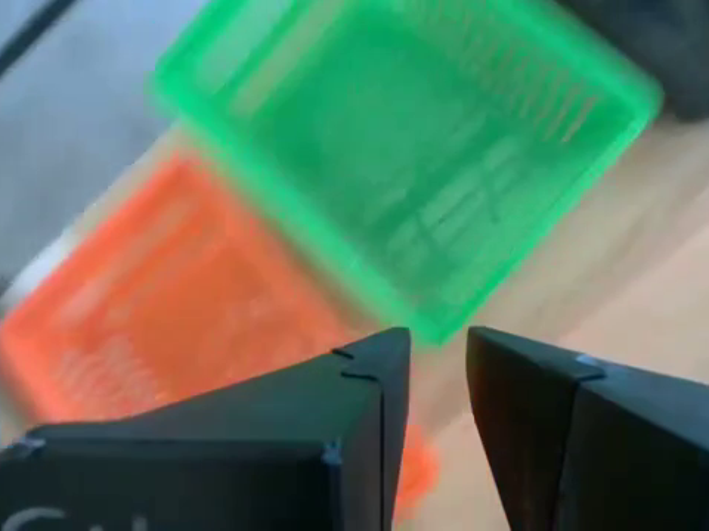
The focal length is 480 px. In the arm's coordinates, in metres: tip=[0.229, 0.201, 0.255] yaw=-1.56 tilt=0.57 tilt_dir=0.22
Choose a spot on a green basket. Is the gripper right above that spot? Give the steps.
Green basket: pixel (406, 133)
Going straight down, the gripper lands at: (450, 362)
Error right in the image ≈ -0.017 m
Error up in the image ≈ 0.106 m
Image right, in the arm's axes = (cos(yaw), sin(yaw)) = (cos(-1.56), sin(-1.56)) = (0.011, -1.000)
Image up, in the arm's axes = (-sin(yaw), cos(yaw)) = (1.000, 0.011)
Move = error right * image right + error up * image up = -0.017 * (0.011, -1.000) + 0.106 * (1.000, 0.011) = (0.106, 0.018) m
Goal = tip + move = (0.229, 0.201) + (0.106, 0.018) = (0.335, 0.219) m
Length of the move = sqrt(0.106^2 + 0.018^2) = 0.108 m
Lined up (within 0.02 m)? 0.108 >= 0.02, so no
